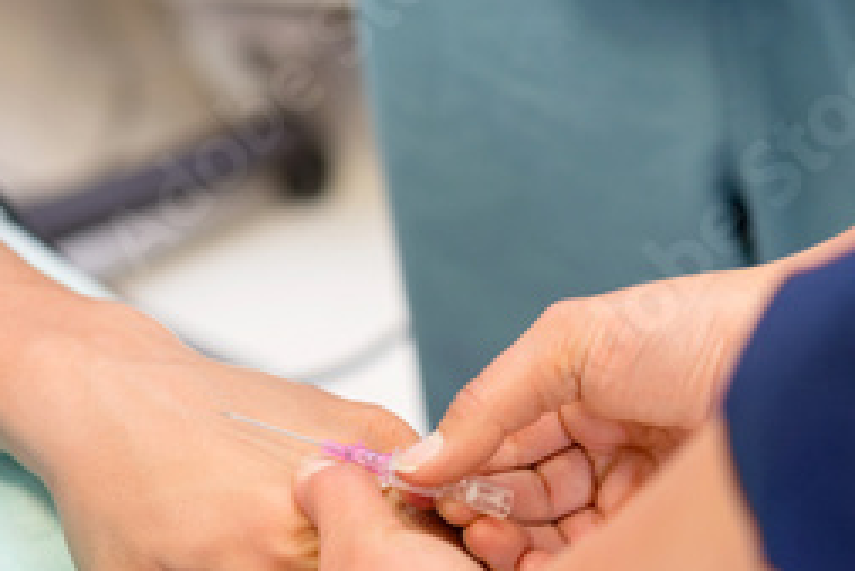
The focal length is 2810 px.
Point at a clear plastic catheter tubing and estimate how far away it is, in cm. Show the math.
Location: (393, 481)
Edge pixels: (228, 417), (511, 508)
Size in the image = √((511 − 228)² + (508 − 417)²) = 297 px
True size ≈ 7.5 cm
Distance from the camera = focal length × true size ÷ size in the image = 2810 × 7.5 ÷ 297 = 71.0 cm
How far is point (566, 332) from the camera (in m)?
0.68
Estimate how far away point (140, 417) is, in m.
0.74
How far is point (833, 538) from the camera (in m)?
0.51
